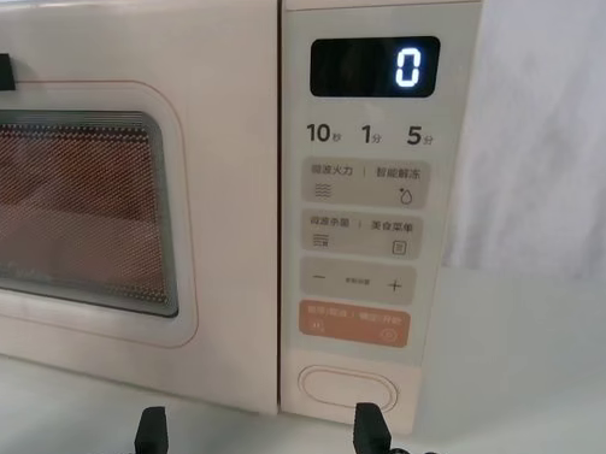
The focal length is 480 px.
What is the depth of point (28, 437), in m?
0.31
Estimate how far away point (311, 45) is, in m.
0.20
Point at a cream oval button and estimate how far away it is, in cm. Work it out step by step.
Pixel: (333, 385)
Opposite edges: (299, 382), (396, 394)
Apparent size = √((396 - 299)² + (394 - 382)²) = 98 px
Actual size ≈ 5.6 cm
Depth = focal length · actual size / apparent size = 480 · 5.6 / 98 = 27.4 cm
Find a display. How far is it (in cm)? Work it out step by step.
Pixel: (349, 66)
Opposite edges: (311, 66), (436, 66)
Apparent size = 436 - 311 = 125 px
Actual size ≈ 5.2 cm
Depth = focal length · actual size / apparent size = 480 · 5.2 / 125 = 20.0 cm
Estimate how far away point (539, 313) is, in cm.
41.5
